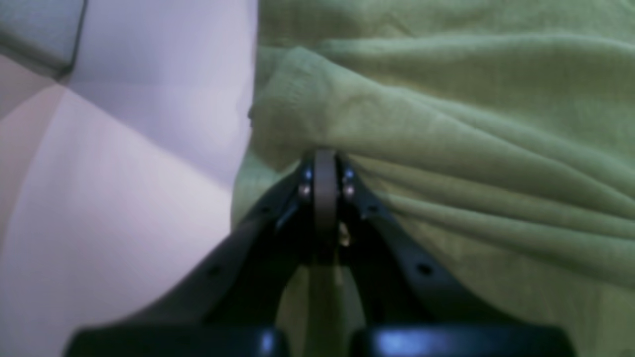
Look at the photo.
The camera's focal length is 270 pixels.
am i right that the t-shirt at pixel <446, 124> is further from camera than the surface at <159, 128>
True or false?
false
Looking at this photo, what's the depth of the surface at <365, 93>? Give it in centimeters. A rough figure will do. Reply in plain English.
The range from the camera to the surface at <365, 93> is 12 centimeters.
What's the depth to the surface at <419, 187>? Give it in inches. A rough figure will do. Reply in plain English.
In camera coordinates, the surface at <419, 187> has a depth of 4 inches.
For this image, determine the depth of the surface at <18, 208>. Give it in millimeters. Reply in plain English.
The distance from the camera to the surface at <18, 208> is 173 millimeters.
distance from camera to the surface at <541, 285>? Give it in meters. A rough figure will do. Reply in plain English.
The surface at <541, 285> appears at a camera distance of 0.10 meters.
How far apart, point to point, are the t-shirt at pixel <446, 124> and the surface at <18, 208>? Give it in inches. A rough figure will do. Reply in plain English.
Between the t-shirt at pixel <446, 124> and the surface at <18, 208>, the distance is 10 inches.
